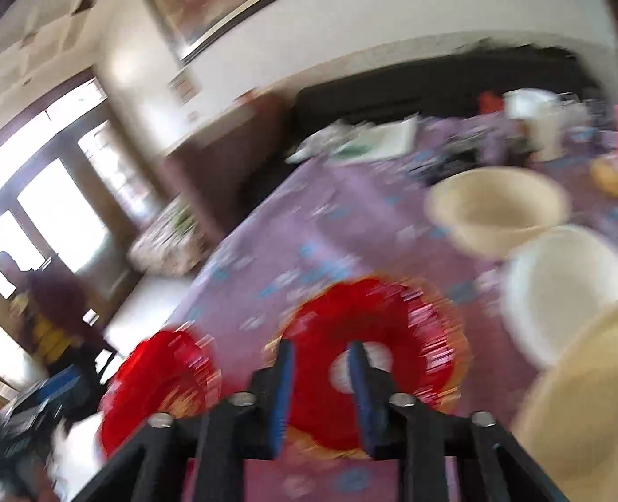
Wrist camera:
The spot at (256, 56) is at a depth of 159.7 cm.
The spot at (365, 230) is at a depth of 35.3 cm.
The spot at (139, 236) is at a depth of 257.9 cm.
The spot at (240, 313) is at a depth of 33.3 cm.
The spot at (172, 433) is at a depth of 5.7 cm.
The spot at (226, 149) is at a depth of 138.6 cm.
